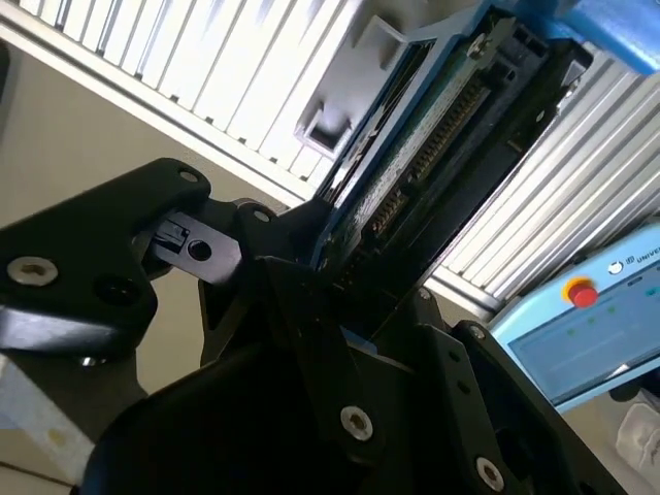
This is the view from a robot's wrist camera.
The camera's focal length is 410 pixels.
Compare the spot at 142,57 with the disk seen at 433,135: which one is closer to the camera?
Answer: The disk seen at 433,135, it seems.
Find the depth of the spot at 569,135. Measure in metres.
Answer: Depth: 0.442 metres.
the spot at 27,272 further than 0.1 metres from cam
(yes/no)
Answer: No.
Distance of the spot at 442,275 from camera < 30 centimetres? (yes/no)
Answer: No.
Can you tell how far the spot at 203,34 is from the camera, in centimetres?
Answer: I'd estimate 40.5 centimetres.
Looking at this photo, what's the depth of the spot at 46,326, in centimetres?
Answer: Maybe 6.2 centimetres.
